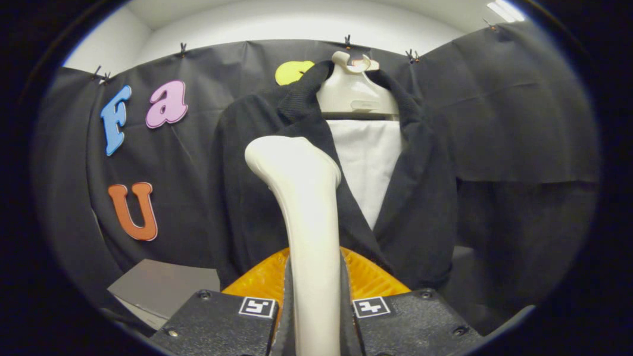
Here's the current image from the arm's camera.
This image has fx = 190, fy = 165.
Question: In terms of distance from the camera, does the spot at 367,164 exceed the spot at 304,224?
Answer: Yep.

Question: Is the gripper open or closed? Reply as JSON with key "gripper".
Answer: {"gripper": "closed"}

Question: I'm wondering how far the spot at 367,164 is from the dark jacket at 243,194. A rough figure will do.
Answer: About 16 centimetres.

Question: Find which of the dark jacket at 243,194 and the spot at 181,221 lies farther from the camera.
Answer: The spot at 181,221.

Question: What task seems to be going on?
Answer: The gripper is holding a white handheld tool up to a hanging dark jacket, perhaps to steam it.

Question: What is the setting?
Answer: An indoor booth lined with black cloth

